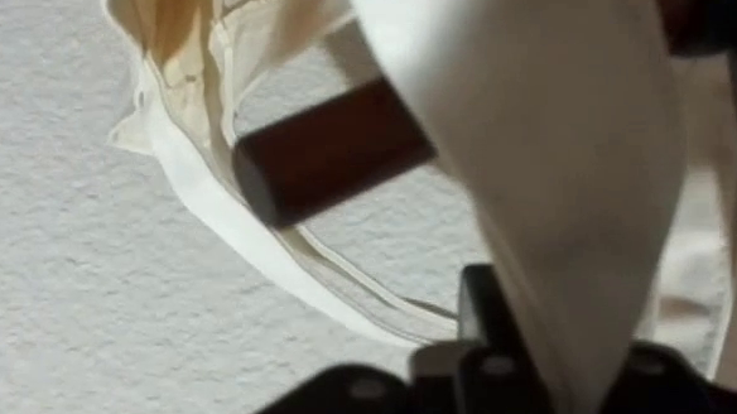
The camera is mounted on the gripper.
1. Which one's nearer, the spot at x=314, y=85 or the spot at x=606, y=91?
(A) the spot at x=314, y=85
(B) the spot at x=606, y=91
(B)
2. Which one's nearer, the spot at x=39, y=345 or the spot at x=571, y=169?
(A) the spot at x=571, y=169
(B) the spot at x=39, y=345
(A)
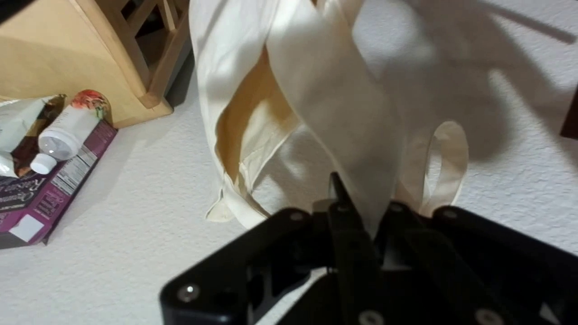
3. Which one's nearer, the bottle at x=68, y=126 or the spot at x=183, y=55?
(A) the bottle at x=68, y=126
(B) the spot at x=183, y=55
(A)
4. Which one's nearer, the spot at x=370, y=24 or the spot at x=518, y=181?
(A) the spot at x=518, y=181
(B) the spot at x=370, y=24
(A)
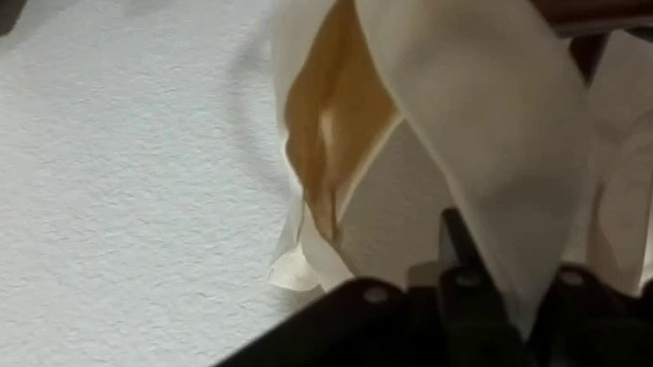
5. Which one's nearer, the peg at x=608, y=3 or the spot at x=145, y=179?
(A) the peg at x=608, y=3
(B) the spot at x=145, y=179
(A)
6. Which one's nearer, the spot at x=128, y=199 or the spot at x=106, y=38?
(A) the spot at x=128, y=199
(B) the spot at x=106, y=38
(A)
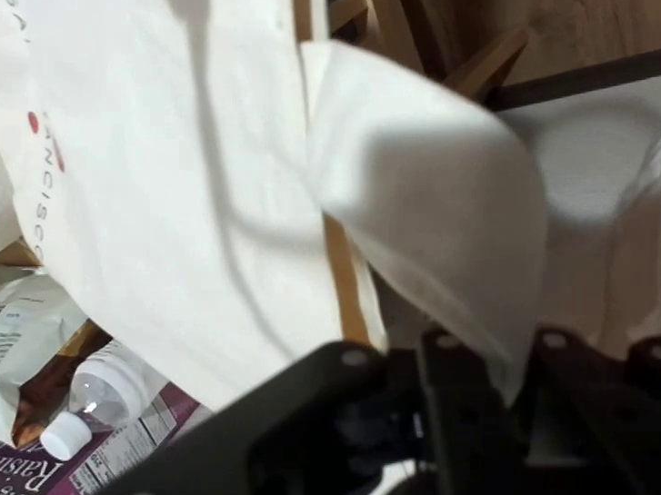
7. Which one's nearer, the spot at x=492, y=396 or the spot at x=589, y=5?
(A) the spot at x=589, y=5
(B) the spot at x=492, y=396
(B)
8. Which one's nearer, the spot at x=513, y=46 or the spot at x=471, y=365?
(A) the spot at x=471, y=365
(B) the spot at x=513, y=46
(A)
